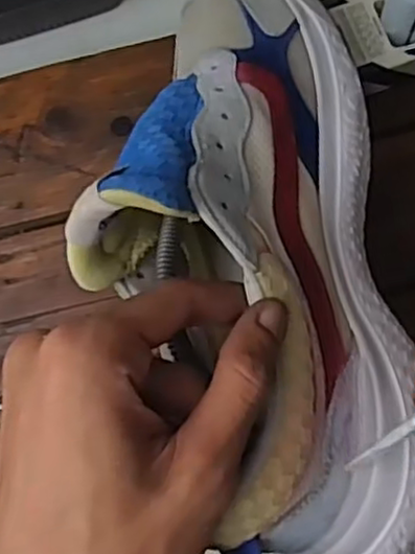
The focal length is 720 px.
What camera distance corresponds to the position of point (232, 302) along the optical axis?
0.272 meters

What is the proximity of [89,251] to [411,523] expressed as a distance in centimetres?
16.1

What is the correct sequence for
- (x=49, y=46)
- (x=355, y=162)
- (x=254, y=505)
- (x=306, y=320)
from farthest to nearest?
(x=49, y=46), (x=355, y=162), (x=306, y=320), (x=254, y=505)

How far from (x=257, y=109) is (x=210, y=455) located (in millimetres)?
151

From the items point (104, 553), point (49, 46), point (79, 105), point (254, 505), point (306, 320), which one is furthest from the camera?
point (49, 46)

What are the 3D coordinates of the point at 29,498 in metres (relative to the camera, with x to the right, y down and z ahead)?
(-0.052, 0.064, 0.228)

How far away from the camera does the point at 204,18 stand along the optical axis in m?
0.359

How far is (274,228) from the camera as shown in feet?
0.960

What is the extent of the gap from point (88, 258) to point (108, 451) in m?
0.095

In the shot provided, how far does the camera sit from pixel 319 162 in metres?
0.324

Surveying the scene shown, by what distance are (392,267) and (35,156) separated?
224 mm

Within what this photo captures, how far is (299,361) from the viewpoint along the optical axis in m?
0.272

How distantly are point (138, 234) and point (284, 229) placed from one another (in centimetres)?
6.7

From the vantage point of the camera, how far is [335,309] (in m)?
0.303

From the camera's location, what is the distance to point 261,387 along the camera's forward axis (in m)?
0.246

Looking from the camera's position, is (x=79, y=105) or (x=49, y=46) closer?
(x=79, y=105)

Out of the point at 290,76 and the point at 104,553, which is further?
the point at 290,76

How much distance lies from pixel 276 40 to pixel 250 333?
15.8 cm

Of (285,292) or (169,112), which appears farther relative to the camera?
(169,112)

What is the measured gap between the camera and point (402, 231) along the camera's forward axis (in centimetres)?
41.9

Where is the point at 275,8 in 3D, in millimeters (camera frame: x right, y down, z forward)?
(34, -135, 348)

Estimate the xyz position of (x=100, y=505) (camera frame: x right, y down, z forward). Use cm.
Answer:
(-3.0, 6.5, 22.2)

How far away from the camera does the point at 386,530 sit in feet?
0.933
